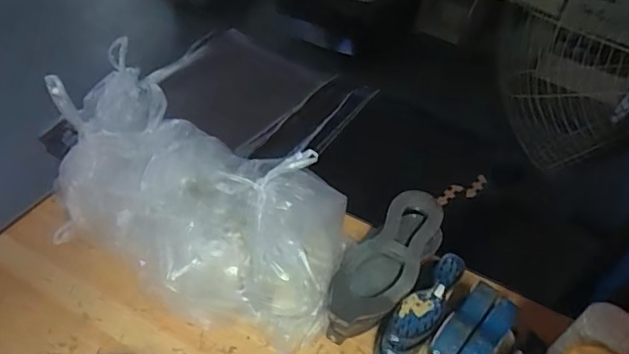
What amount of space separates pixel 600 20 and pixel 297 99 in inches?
50.82

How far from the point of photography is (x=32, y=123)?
2.366 m

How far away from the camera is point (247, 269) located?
79.3 cm

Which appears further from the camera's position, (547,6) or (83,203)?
(547,6)

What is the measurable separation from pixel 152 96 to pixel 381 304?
52.4cm

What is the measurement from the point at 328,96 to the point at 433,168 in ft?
1.588

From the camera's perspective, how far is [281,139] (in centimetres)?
200.2

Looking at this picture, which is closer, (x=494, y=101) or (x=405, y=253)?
(x=405, y=253)

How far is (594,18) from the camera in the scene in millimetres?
2077

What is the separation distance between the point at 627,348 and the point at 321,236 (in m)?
0.411

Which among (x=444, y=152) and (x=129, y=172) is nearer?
(x=129, y=172)

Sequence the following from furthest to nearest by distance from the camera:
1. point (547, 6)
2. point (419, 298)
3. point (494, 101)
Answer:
1. point (547, 6)
2. point (494, 101)
3. point (419, 298)

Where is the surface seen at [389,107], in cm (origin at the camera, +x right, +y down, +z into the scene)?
(28.3, -26.1, 193.0)

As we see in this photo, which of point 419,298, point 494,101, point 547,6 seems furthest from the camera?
point 547,6

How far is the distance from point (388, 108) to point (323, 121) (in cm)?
24.8

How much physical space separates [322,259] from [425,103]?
49.10 inches

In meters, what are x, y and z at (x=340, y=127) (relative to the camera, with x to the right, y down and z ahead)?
(0.100, -0.189, 1.961)

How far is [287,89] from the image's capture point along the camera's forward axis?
80.97 inches

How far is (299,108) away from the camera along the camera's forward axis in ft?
6.535

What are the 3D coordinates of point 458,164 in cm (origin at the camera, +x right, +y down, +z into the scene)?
(52.3, -4.4, 185.9)

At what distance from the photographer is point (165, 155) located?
0.784m

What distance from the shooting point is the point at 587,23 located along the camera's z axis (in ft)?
6.828

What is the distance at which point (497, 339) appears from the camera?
0.705 m
